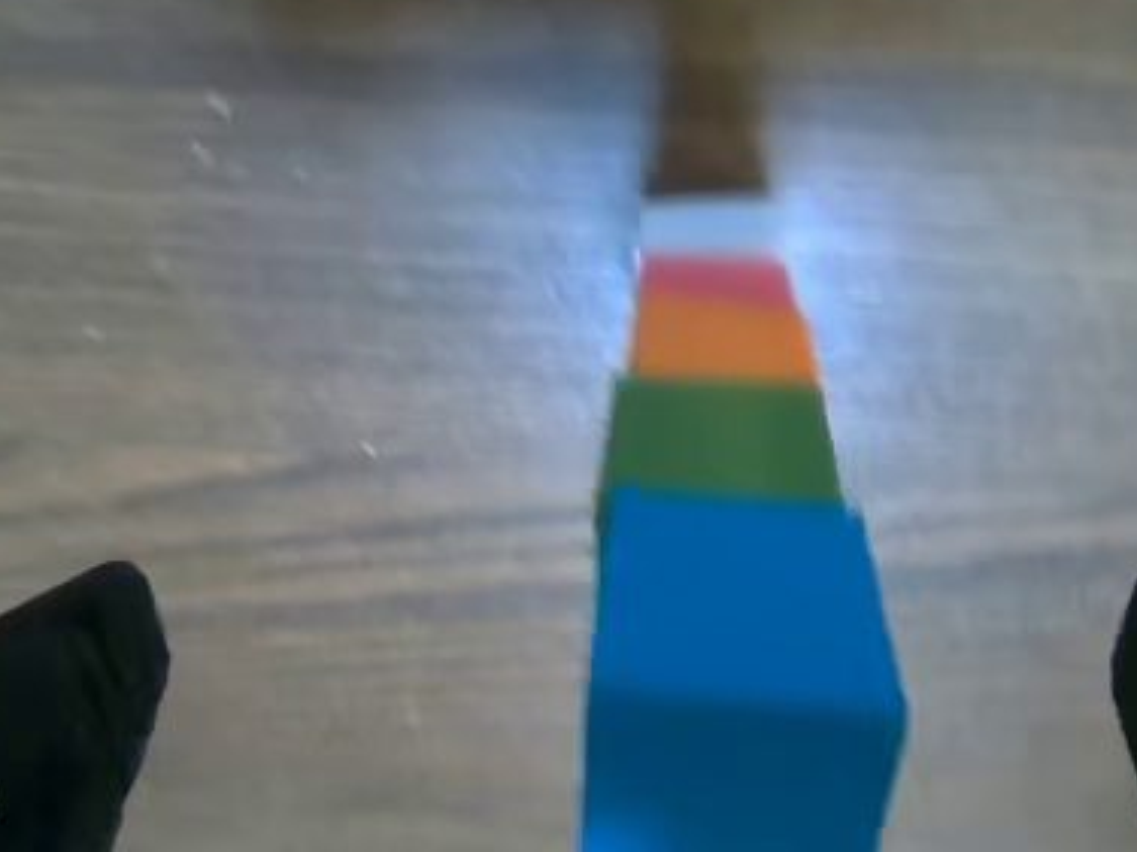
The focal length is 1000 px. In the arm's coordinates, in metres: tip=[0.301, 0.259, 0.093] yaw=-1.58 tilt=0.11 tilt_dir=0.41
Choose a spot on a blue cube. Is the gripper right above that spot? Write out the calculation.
Blue cube: at (744, 695)
Spot straight below the gripper: (638, 619)
Offset right in the picture ≈ 0.010 m
Offset up in the picture ≈ 0.003 m
Picture right, in the arm's axes = (cos(yaw), sin(yaw)) = (cos(-1.58), sin(-1.58)) = (-0.009, -1.000)
Picture up, in the arm's axes = (-sin(yaw), cos(yaw)) = (1.000, -0.009)
Move = offset right × picture right + offset up × picture up = 0.010 × (-0.009, -1.000) + 0.003 × (1.000, -0.009) = (0.003, -0.010) m
Target = tip + move = (0.301, 0.259) + (0.003, -0.010) = (0.304, 0.249) m
Distance to move = √(0.003² + (-0.010)²) = 0.010 m
Lined up (within 0.02 m)? 0.010 < 0.02, so yes
